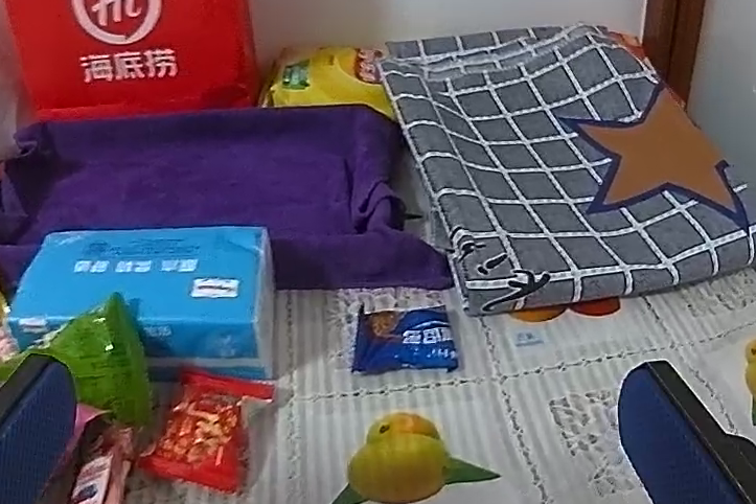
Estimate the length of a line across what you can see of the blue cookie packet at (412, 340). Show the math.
Actual span ≈ 5.8 cm
Endpoints: (354, 343), (452, 338)
Span in the image = √((452 - 354)² + (343 - 338)²) = 98 px
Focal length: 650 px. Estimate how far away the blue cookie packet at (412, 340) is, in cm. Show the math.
Distance = focal length × actual span / span in the image = 650 × 5.8 / 98 = 38.5 cm
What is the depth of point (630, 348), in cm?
36.8
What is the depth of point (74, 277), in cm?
36.1
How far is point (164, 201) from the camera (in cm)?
52.8
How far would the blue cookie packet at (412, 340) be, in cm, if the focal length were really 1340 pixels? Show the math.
Distance = focal length × actual span / span in the image = 1340 × 5.8 / 98 = 79.3 cm
